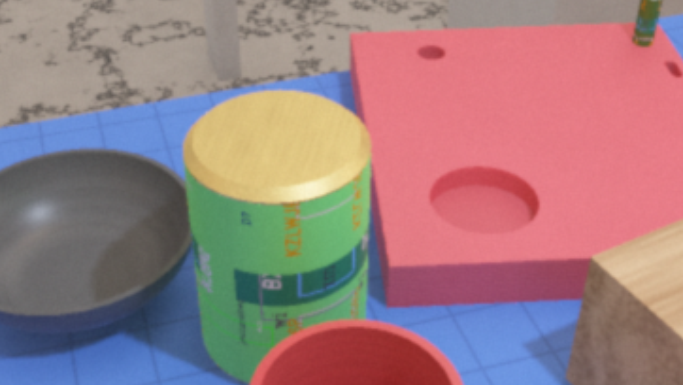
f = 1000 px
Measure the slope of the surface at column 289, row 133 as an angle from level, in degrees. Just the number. 0
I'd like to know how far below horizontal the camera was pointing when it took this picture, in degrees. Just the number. 38
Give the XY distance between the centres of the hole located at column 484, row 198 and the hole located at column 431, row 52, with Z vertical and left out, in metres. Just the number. 0.142
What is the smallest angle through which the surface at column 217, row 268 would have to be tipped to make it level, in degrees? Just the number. 90
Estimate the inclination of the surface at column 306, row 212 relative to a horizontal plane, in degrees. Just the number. 90
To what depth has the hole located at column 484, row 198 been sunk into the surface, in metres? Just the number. 0.012
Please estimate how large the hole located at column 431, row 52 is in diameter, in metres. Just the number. 0.017
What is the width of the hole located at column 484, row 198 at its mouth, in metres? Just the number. 0.053
